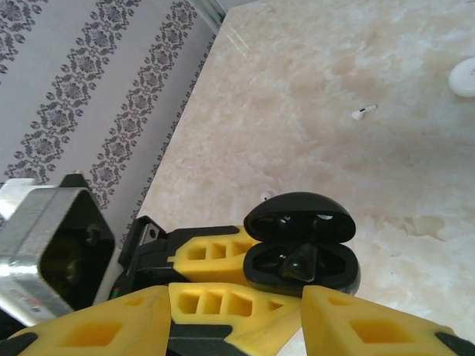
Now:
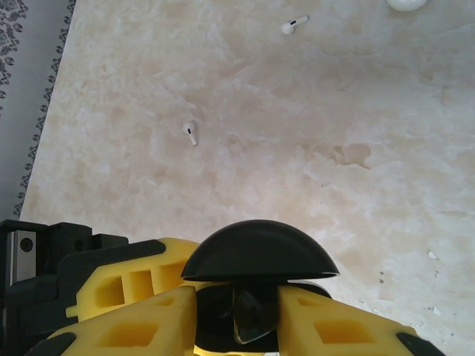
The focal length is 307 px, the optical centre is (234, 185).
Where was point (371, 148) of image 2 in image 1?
[444, 220]
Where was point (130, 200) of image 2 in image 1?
hidden
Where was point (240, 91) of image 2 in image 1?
[313, 166]
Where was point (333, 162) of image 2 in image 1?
[403, 232]
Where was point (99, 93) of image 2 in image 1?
[194, 168]
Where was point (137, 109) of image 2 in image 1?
[223, 181]
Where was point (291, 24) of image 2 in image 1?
[360, 111]
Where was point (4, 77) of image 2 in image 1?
[127, 154]
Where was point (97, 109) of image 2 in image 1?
[191, 180]
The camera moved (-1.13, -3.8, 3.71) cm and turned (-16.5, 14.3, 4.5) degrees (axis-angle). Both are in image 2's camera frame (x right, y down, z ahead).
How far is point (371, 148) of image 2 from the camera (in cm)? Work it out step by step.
Same point in image 1: (444, 220)
Lens distortion: small
With the camera's turn undone = (444, 220) rotated by (16.5, -14.3, -4.5) degrees = (347, 120)
Parallax in y = 120 − 148 = -28 px
Pixels from centre = 120 − 185 = -65 px
Depth = (focal length × move down − pixels from centre × move ahead) ÷ parallax = (307 × (-3.8) − (-65) × 3.71) ÷ (-28) = (-1166.6 − (-241.15)) ÷ (-28) = -925.45 ÷ (-28) = 33.1 cm
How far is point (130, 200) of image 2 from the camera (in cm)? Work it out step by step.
Same point in image 1: hidden, so can't triangulate
Estimated depth ≈ 45.3 cm
